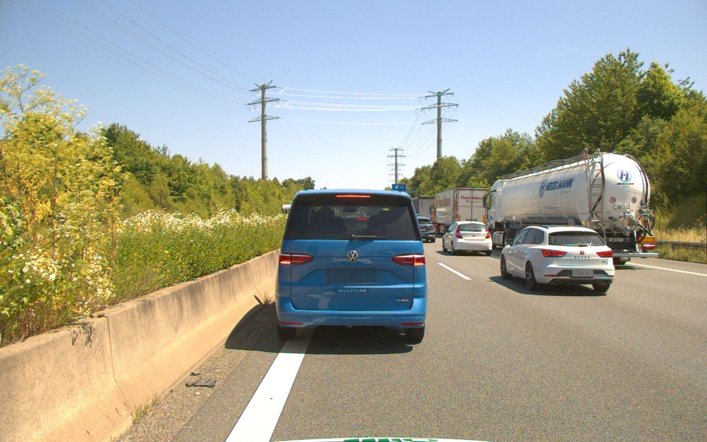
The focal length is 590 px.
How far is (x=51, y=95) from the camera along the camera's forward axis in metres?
4.50

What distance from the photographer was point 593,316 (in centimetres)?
984

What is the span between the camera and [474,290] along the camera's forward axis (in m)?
13.4

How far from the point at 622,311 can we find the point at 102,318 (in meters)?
8.79

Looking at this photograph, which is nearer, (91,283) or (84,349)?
(84,349)

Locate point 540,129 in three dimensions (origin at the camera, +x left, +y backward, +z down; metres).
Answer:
(-22.34, -73.20, -10.35)

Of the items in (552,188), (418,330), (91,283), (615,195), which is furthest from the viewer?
(552,188)

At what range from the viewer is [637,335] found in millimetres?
8148

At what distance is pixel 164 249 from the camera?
21.6 ft

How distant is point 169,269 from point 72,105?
1.86 meters

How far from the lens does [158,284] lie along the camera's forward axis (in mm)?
5772

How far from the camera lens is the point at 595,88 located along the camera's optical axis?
172 feet

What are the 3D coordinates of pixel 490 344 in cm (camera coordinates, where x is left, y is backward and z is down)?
(-164, -746, 151)

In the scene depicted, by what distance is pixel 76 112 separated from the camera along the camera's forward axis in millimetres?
5097

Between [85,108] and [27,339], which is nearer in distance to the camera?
[27,339]

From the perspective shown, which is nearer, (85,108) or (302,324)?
(85,108)

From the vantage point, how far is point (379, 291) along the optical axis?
6.92m

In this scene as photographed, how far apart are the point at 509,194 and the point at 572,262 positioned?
1776 cm

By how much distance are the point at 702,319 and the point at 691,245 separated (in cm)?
1719

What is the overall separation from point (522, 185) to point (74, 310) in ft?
84.5

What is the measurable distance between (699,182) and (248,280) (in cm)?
3683

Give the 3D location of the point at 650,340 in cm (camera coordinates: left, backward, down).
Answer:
(-381, -777, 153)

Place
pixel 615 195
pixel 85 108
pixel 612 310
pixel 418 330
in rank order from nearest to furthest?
pixel 85 108, pixel 418 330, pixel 612 310, pixel 615 195
